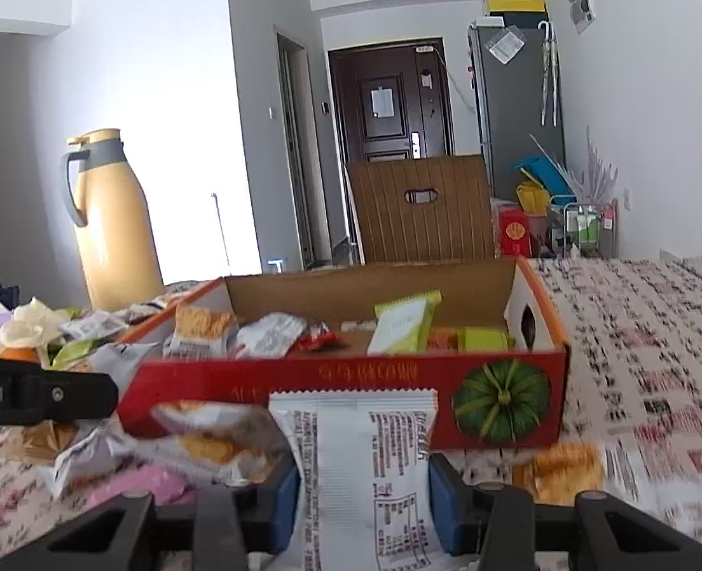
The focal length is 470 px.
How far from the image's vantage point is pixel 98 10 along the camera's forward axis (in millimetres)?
2705

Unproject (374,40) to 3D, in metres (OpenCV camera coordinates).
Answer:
(0.227, -2.578, 4.476)

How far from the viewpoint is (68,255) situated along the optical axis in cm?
330.9

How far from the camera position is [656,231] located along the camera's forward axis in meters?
1.45

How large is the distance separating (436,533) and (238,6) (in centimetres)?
333.7

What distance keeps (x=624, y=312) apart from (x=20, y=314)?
75.4 centimetres

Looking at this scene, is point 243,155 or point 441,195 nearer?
point 441,195

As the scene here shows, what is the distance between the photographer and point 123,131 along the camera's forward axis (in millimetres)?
2929

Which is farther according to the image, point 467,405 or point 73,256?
point 73,256

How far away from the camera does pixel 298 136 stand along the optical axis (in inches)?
160.30

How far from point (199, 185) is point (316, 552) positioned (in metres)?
3.08

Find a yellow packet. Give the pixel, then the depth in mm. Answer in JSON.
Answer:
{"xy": [557, 470], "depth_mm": 213}

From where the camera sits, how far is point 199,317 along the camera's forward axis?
15.17 inches

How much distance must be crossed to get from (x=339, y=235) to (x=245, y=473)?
4.56 metres

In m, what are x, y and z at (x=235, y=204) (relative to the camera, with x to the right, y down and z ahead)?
(-0.730, -0.525, 2.929)

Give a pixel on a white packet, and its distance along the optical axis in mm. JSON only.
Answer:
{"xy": [364, 479], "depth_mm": 113}

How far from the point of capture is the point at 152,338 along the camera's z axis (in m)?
0.39

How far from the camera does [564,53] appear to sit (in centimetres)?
245.8

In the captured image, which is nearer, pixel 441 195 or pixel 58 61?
pixel 441 195
